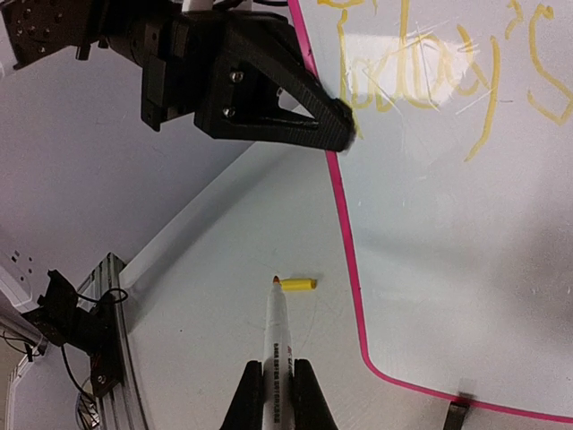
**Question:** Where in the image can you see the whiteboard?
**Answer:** (448, 269)

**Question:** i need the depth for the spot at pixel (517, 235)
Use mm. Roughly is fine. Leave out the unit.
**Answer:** 109

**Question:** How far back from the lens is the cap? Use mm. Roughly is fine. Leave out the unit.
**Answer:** 325

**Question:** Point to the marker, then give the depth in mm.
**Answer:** (277, 322), 115 millimeters

